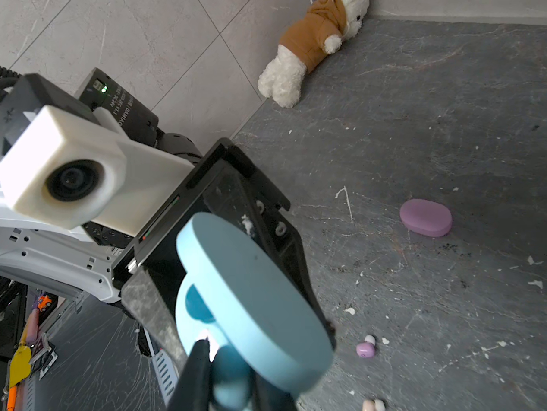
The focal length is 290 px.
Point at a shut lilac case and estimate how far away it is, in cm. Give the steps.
Position in the image: (425, 217)
Opposite edges: (421, 234), (430, 201)
Size in the image = sqrt((430 - 421)^2 + (234 - 201)^2) = 34 px
True size ≈ 4.4 cm
Distance from the camera = focal length * true size / size in the image = 290 * 4.4 / 34 = 37.5 cm
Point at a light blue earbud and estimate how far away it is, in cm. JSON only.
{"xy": [230, 376], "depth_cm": 7.8}
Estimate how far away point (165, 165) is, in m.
0.151
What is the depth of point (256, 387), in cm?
7.3
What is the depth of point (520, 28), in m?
0.468
